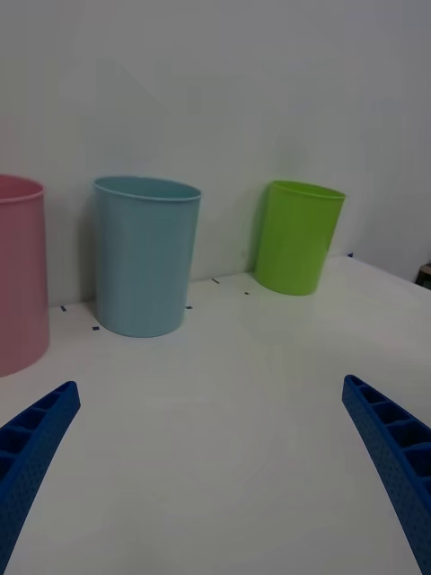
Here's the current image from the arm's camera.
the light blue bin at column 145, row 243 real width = 14.2 cm
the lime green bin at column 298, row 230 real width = 14.8 cm
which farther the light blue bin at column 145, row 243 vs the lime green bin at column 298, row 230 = The lime green bin
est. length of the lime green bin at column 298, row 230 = 26.3 cm
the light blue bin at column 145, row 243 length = 27.1 cm
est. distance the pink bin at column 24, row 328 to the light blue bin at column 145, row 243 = 18.9 cm
